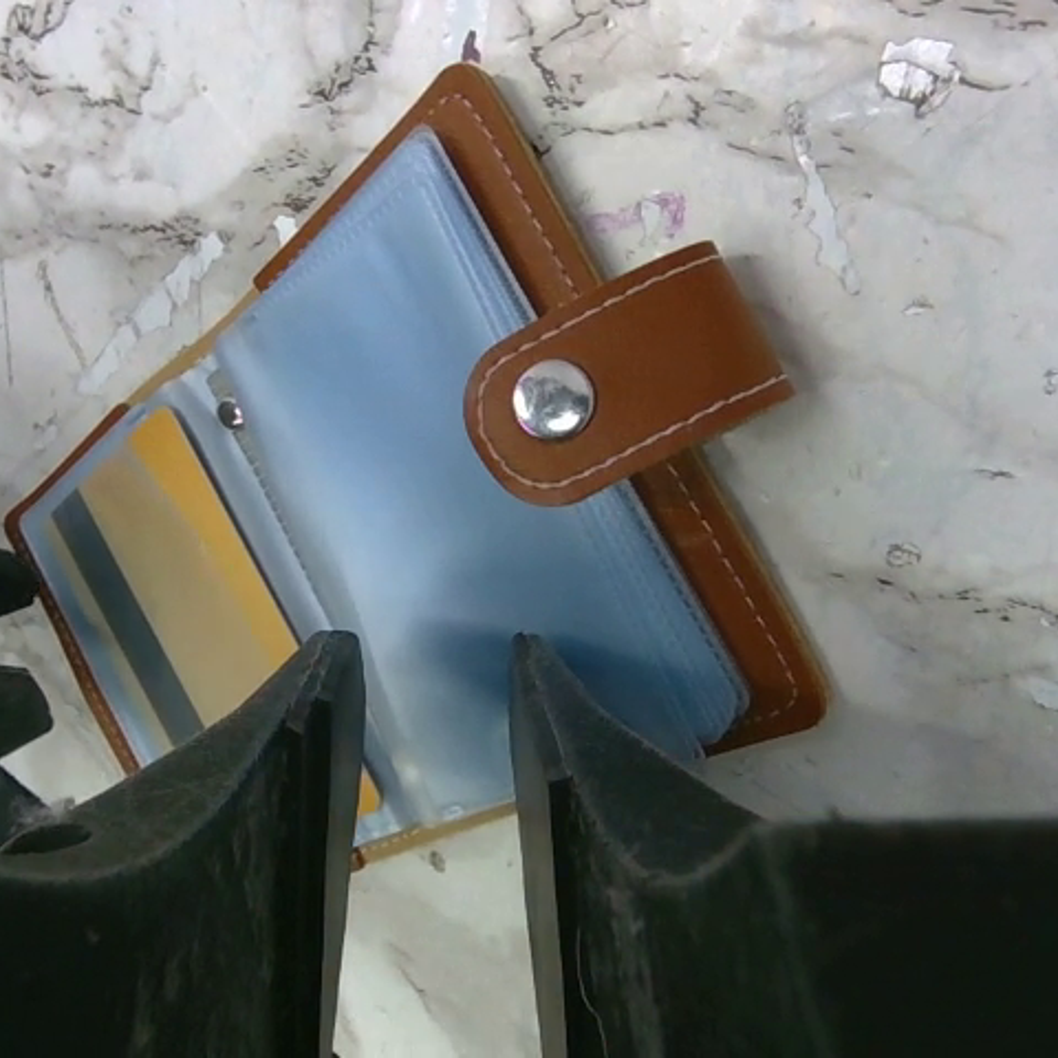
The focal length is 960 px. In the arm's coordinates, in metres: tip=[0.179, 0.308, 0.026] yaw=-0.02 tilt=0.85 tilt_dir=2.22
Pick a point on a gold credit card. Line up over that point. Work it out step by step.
Gold credit card: at (199, 629)
Where the gripper would land: (460, 644)
Error right in the picture ≈ -0.062 m
Error up in the picture ≈ -0.008 m
Picture right, in the arm's axes = (cos(yaw), sin(yaw)) = (cos(-0.02), sin(-0.02)) = (1.000, -0.020)
Picture up, in the arm's axes = (-sin(yaw), cos(yaw)) = (0.020, 1.000)
Move = error right × picture right + error up × picture up = -0.062 × (1.000, -0.020) + (-0.008) × (0.020, 1.000) = (-0.062, -0.007) m
Target = tip + move = (0.179, 0.308) + (-0.062, -0.007) = (0.117, 0.301) m
Length of the move = √((-0.062)² + (-0.007)²) = 0.062 m
Lined up already (within 0.02 m)? 0.062 ≥ 0.02, so no
